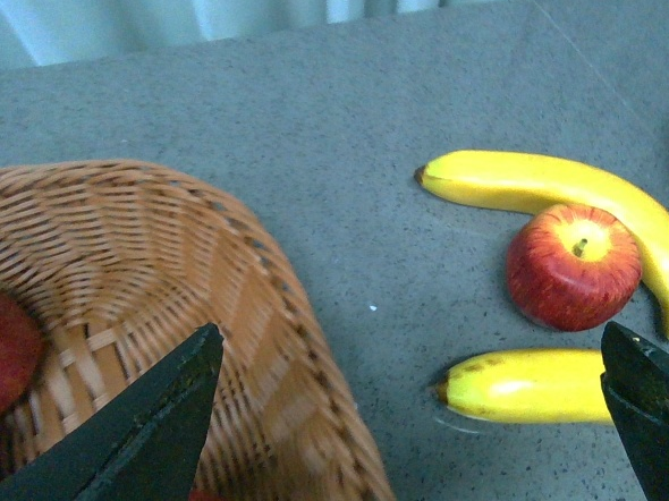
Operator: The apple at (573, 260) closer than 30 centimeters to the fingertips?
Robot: Yes.
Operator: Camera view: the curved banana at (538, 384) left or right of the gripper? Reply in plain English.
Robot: With the gripper as reference, the curved banana at (538, 384) sits to the right.
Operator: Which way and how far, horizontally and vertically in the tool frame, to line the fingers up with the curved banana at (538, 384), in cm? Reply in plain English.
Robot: To center the curved banana at (538, 384) on the tool axis, the gripper moves 7.7 centimeters right and 10.4 centimeters down.
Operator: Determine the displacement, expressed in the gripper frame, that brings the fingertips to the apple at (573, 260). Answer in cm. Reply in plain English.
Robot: In the end effector's own frame, reaching the apple at (573, 260) takes a move of 9.9 centimeters right, 5.6 centimeters down and 11.5 centimeters forward.
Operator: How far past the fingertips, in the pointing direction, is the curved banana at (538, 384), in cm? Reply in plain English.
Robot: Depth-wise, along the approach, the curved banana at (538, 384) lies in front of the fingers by 7.7 centimeters.
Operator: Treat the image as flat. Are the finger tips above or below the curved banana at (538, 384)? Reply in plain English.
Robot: The finger tips appear above the curved banana at (538, 384) in the image.
